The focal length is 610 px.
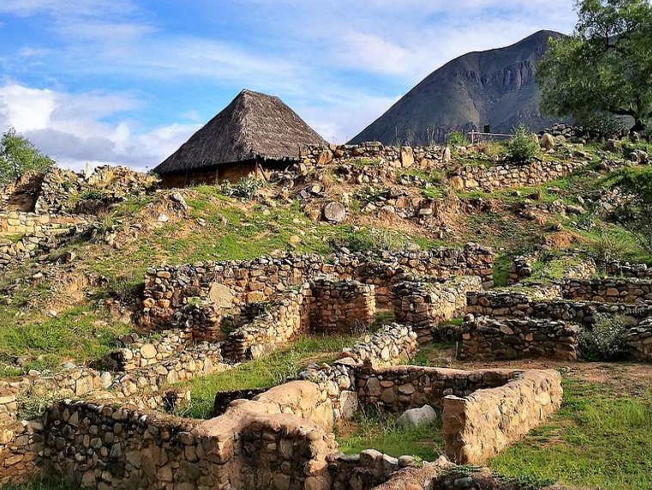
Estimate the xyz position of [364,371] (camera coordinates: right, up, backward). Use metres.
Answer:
(0.50, -1.64, -8.00)

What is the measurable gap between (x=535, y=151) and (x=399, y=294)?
14.0 m

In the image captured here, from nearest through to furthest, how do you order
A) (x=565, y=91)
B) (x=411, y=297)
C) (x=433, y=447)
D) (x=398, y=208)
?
1. (x=433, y=447)
2. (x=411, y=297)
3. (x=398, y=208)
4. (x=565, y=91)

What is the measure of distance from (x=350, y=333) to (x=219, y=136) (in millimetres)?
15156

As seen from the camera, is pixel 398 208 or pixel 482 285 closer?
pixel 482 285

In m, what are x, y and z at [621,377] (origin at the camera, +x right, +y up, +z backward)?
(3.78, -1.69, -7.83)

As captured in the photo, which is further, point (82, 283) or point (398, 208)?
point (398, 208)

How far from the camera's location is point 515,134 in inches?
987

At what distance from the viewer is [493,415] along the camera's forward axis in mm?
5989

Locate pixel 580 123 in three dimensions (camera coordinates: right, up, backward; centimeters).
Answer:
(1200, 574, -2888)

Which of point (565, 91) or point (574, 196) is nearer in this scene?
point (574, 196)

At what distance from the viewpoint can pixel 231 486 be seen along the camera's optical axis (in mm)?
5375

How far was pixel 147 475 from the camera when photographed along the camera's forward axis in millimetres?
6041

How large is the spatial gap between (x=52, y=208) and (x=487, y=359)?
17.8 meters

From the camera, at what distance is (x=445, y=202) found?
65.1 ft

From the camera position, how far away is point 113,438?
21.2 ft

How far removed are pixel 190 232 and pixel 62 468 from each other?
9.64 m

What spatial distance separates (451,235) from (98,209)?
11705 mm

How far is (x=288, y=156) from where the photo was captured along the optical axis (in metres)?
24.0

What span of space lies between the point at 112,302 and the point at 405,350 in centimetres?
661

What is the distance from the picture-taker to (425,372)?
7585 millimetres

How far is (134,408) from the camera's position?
6.46 m

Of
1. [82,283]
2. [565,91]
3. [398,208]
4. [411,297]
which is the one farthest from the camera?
[565,91]
